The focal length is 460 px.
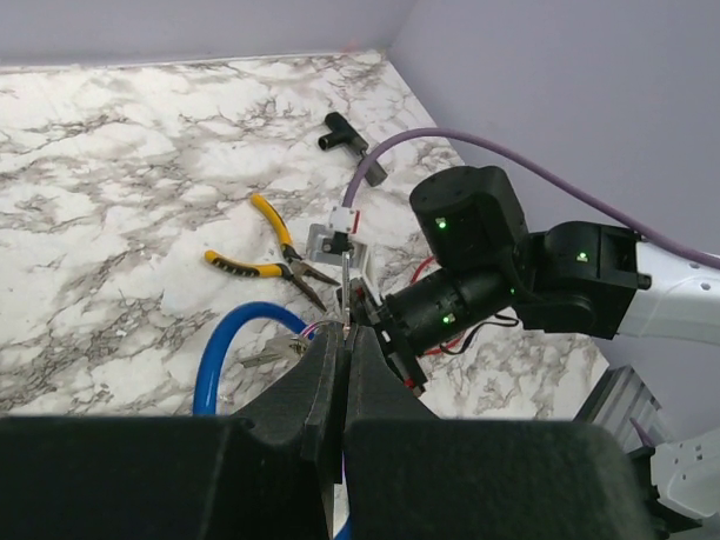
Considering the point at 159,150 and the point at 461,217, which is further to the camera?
the point at 159,150

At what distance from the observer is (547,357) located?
0.711 m

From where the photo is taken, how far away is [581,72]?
2.287 feet

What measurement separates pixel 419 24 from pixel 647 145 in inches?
17.80

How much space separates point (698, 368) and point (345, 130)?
0.682m

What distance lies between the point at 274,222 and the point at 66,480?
1.756ft

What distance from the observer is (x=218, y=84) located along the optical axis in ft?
2.063

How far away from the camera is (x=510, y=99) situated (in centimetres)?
78.3

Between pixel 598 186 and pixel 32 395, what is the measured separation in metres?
0.778

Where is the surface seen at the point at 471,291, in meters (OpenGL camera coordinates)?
(0.088, -0.017, -0.362)

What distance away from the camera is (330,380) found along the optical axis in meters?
0.095

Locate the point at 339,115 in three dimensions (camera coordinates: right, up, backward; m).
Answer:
(-0.030, 0.230, -0.692)

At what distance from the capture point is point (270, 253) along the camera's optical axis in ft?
1.785

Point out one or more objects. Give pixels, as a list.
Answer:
- cable (219,355)

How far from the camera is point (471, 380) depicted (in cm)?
60.8

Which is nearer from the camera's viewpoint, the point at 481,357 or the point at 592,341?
the point at 481,357

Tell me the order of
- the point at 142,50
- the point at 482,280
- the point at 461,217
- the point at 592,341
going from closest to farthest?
the point at 461,217 < the point at 482,280 < the point at 142,50 < the point at 592,341

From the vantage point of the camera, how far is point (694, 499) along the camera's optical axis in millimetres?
458
